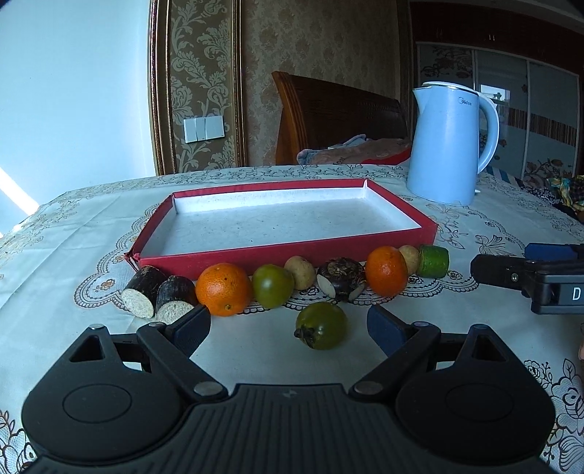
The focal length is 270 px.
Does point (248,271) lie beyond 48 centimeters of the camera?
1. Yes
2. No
2
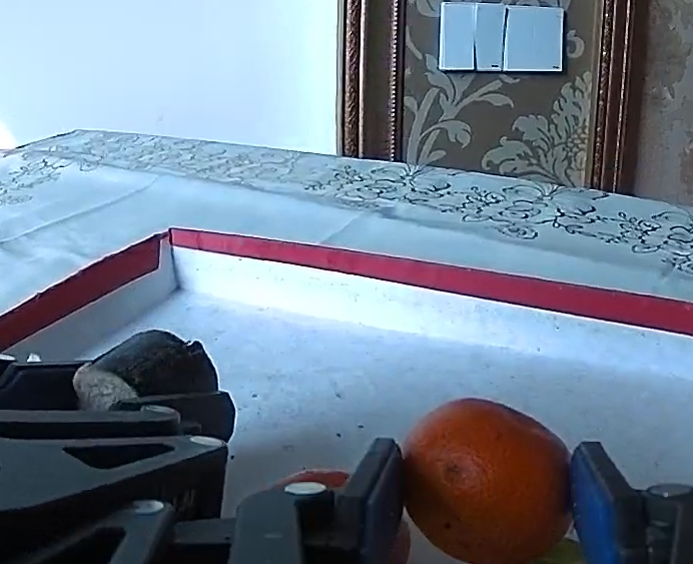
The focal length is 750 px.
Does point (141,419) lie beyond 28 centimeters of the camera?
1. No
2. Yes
1
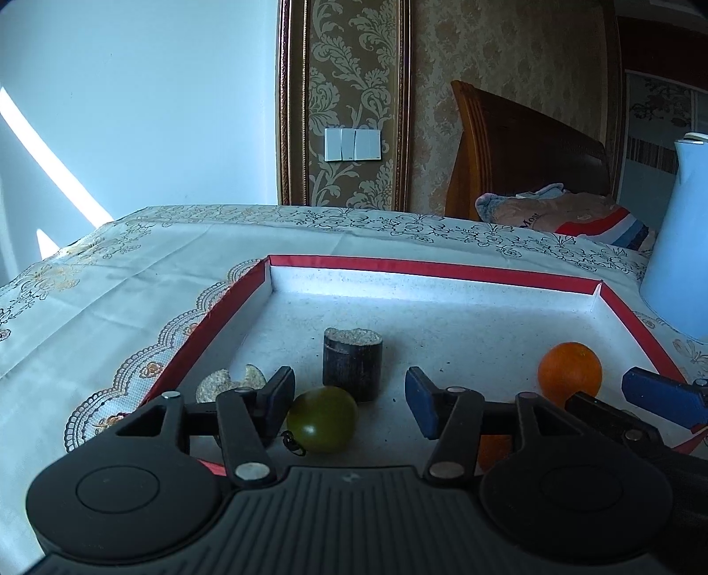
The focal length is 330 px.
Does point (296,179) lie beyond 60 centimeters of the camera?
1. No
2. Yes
2
